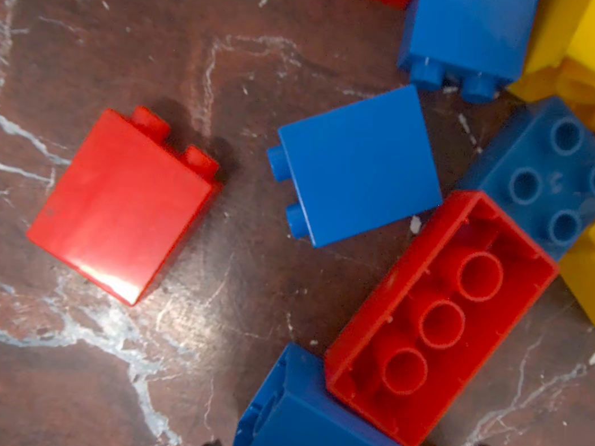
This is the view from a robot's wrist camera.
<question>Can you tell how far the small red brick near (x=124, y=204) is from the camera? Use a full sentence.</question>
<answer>The z-distance from the camera to the small red brick near (x=124, y=204) is 106 mm.</answer>
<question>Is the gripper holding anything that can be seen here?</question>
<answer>nothing that can be seen</answer>
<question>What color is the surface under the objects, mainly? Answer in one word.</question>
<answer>brown</answer>
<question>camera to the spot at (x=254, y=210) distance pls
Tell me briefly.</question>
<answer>The scene depth at the spot at (x=254, y=210) is 121 mm.</answer>
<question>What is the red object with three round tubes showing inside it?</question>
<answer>an upside-down toy building brick</answer>
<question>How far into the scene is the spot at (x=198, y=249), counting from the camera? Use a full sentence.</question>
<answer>The distance between the lens and the spot at (x=198, y=249) is 122 mm.</answer>
